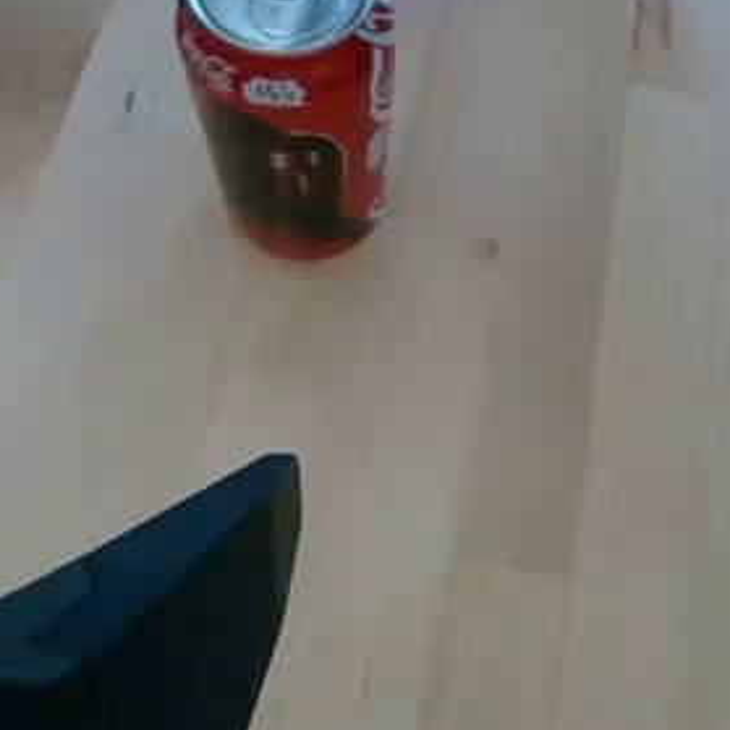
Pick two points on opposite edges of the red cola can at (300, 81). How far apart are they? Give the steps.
Real size: about 6.0 cm
Endpoints: (189, 81), (391, 81)
Size in the image = 391 - 189 = 202 px
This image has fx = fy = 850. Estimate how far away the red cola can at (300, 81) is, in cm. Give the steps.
Depth = focal length * real size / size in the image = 850 * 6.0 / 202 = 25.2 cm
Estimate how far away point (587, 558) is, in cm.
31.2
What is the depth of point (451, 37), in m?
0.39
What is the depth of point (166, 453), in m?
0.31
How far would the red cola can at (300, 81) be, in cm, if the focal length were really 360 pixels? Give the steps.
Depth = focal length * real size / size in the image = 360 * 6.0 / 202 = 10.7 cm
